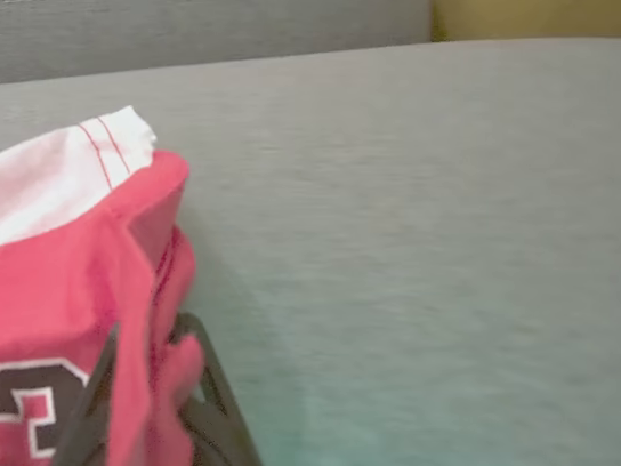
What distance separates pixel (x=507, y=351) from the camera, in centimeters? Estimated at 15.8 cm.
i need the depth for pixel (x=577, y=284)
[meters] The camera is 0.177 m from pixel (x=577, y=284).
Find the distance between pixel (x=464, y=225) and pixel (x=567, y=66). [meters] Close to 0.114 m.
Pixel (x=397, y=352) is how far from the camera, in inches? 5.9 in from the camera.
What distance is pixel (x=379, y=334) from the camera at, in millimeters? That's 152 mm.
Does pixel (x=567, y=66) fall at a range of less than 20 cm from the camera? No
